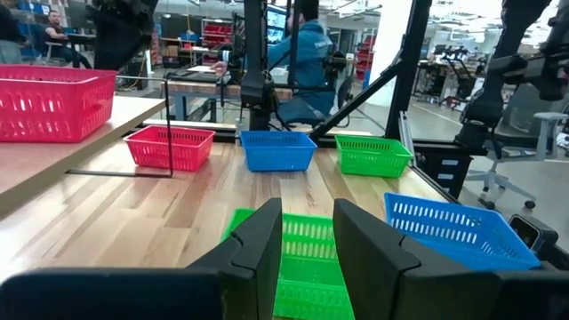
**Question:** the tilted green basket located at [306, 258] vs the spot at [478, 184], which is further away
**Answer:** The spot at [478, 184] is further.

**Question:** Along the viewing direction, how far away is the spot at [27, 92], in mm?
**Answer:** 235 mm, roughly.

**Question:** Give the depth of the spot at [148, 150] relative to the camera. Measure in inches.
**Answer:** Around 22.0 in.

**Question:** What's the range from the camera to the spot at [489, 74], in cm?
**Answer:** Its depth is about 70.8 cm.

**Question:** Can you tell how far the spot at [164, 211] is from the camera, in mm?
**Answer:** Its depth is about 443 mm.

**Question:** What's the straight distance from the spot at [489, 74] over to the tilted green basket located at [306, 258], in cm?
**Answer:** Roughly 68.1 cm in a straight line.

